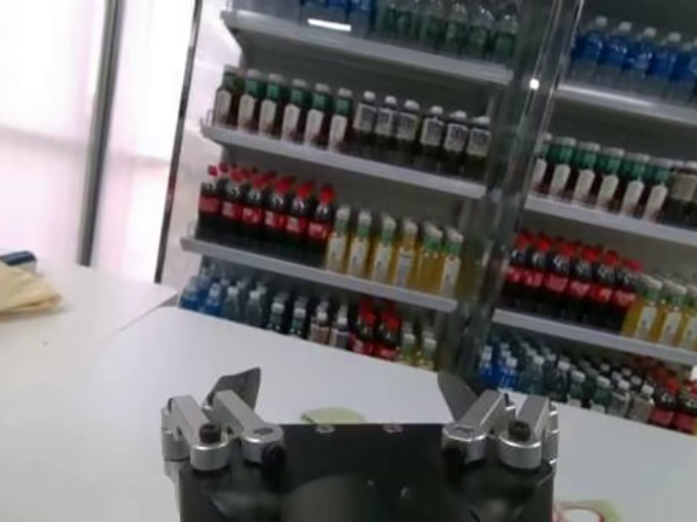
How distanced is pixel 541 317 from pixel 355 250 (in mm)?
615

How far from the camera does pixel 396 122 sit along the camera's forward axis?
4.762 feet

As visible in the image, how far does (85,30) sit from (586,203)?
7.065ft

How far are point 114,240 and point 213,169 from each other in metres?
1.02

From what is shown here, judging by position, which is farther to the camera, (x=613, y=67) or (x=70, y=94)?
(x=70, y=94)

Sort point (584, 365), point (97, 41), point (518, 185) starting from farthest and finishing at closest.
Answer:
1. point (97, 41)
2. point (584, 365)
3. point (518, 185)

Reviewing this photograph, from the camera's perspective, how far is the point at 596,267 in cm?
149.5

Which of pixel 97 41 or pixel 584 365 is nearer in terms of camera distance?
pixel 584 365

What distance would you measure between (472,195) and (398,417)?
1.04 m

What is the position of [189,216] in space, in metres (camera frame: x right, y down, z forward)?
(-0.516, -0.144, 1.489)

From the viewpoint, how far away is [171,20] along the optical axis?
2.02 m

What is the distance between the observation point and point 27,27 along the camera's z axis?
2.01 m

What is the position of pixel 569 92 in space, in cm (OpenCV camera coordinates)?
(65.0, -49.4, 141.9)

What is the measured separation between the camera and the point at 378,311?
1.60 meters

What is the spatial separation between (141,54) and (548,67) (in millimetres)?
1701

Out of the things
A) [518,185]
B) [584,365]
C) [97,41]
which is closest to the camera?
[518,185]

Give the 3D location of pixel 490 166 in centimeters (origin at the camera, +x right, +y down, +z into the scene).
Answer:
(42.8, -28.5, 145.2)

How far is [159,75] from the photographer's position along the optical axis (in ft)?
6.73

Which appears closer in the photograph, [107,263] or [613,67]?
[613,67]

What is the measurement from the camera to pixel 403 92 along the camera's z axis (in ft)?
5.46

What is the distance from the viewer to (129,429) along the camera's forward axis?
389mm

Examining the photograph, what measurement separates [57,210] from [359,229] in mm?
1598

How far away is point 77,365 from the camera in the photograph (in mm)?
465
